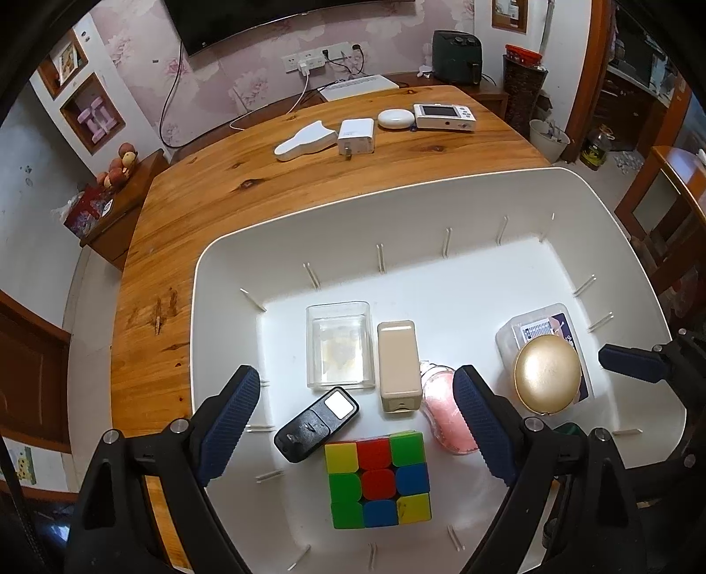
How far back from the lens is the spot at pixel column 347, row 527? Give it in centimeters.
Approximately 10.6 centimeters.
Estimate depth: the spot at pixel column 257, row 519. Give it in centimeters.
Somewhere near 11.6 centimeters.
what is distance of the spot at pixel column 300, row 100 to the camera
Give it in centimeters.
The camera is 102.4 centimeters from the spot at pixel column 300, row 100.
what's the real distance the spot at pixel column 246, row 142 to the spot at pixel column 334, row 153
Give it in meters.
Best guess: 0.183 meters.
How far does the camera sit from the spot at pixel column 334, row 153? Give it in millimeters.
Close to 322 millimeters.
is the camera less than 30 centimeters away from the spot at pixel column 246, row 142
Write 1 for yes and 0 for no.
0
